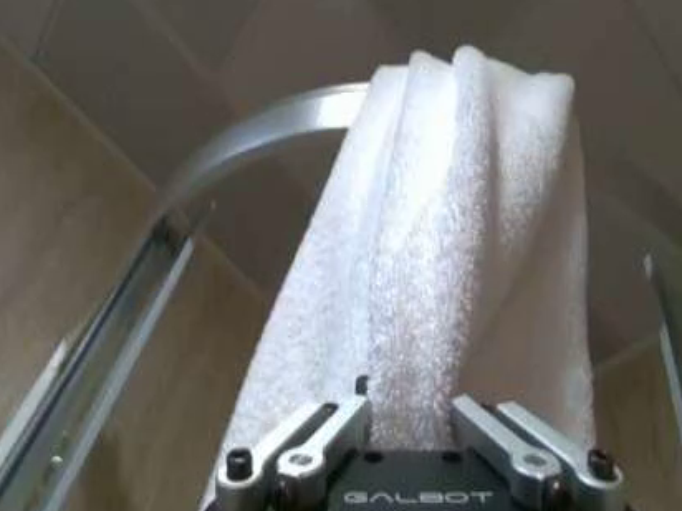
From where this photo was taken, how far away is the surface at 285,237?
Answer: 1164 mm
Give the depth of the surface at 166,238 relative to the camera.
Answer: 697 mm
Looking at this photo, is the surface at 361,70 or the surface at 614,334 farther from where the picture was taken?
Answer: The surface at 614,334
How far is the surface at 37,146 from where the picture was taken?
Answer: 1066 mm
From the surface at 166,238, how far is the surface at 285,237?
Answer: 479 mm
